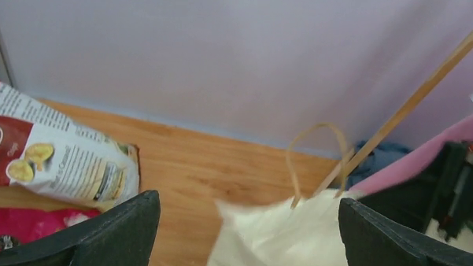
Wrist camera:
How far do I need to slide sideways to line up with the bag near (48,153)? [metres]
0.292 meters left.
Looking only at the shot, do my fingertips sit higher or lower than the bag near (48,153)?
Lower.
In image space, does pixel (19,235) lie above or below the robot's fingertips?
Below.
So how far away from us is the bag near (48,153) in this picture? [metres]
0.436 meters.
